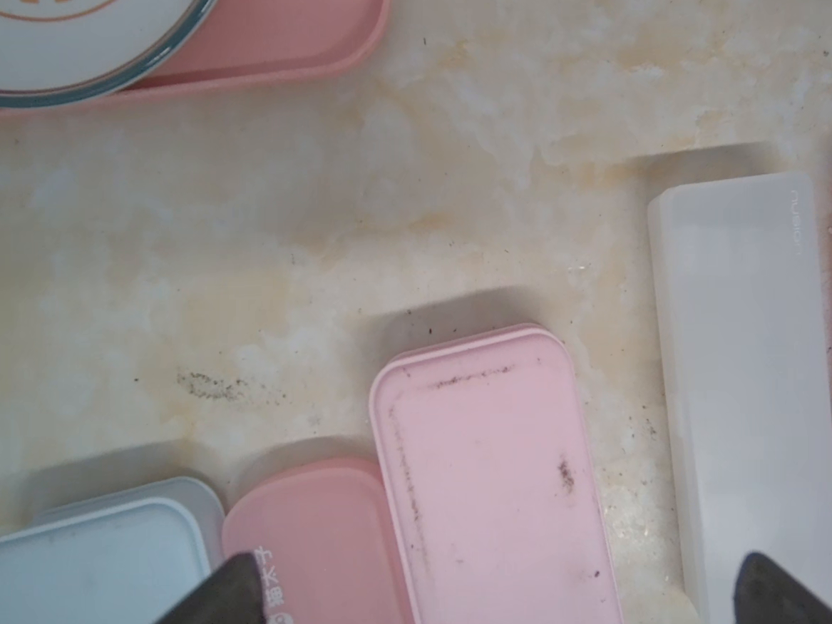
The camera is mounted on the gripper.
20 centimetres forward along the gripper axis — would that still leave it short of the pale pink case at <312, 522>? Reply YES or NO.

NO

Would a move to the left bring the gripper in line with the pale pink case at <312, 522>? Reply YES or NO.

YES

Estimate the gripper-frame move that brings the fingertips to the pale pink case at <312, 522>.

7.5 centimetres left, then 9.3 centimetres down, then 8.4 centimetres forward

